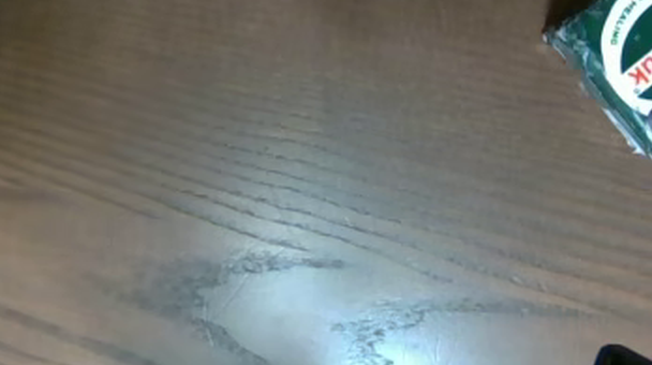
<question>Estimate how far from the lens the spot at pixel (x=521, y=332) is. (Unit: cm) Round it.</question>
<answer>About 28 cm</answer>
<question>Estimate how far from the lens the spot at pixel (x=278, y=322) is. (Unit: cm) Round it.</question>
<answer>About 29 cm</answer>
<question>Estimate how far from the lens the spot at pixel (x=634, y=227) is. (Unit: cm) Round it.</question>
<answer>About 26 cm</answer>
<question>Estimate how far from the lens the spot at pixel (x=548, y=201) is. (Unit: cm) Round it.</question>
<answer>About 27 cm</answer>
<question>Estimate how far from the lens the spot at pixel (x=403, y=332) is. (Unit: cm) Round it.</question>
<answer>About 28 cm</answer>
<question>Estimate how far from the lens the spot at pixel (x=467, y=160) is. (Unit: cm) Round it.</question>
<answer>About 27 cm</answer>
